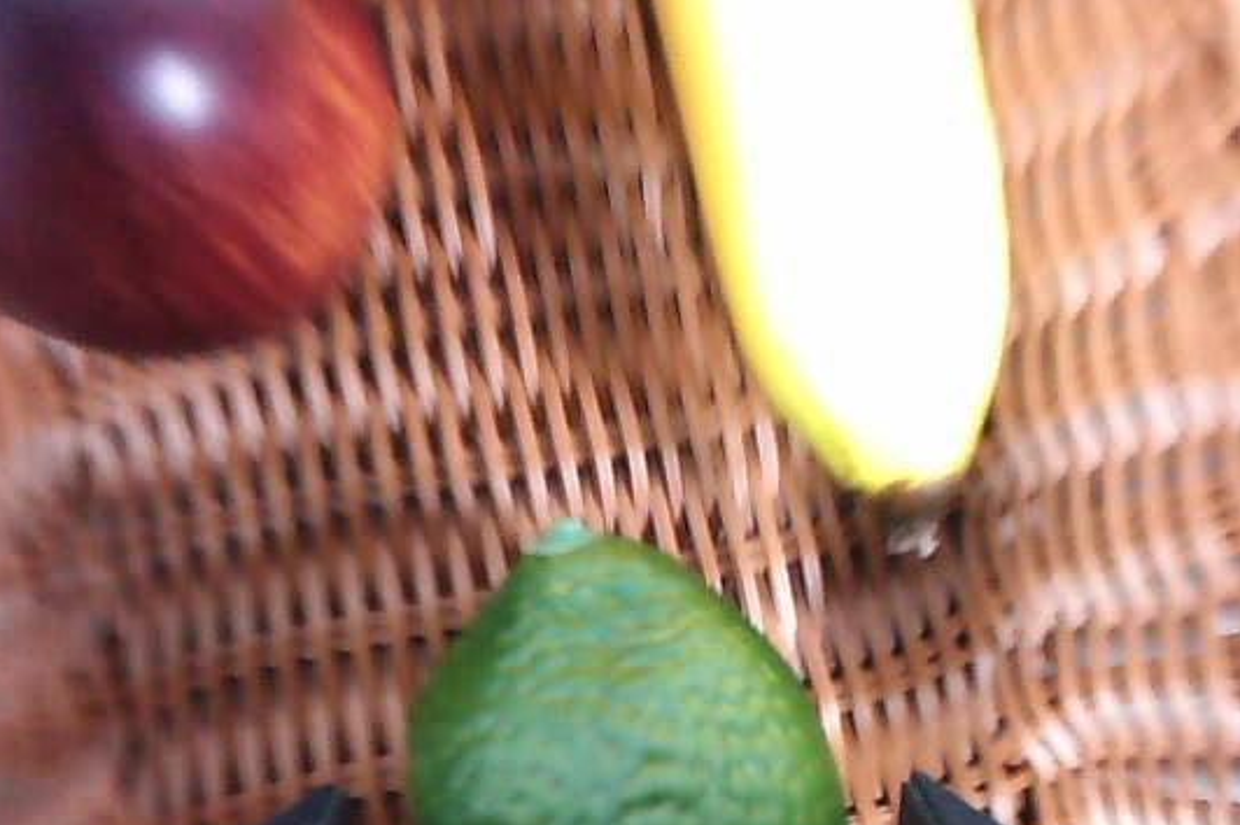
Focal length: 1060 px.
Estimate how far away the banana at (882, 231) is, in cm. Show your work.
True size ≈ 3.8 cm
Opposite edges: (717, 262), (1006, 208)
Size in pixels = √((1006 − 717)² + (262 − 208)²) = 294 px
Depth = focal length × true size ÷ size in pixels = 1060 × 3.8 ÷ 294 = 13.7 cm
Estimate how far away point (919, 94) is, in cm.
13.2
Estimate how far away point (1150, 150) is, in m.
0.129
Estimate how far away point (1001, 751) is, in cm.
16.8
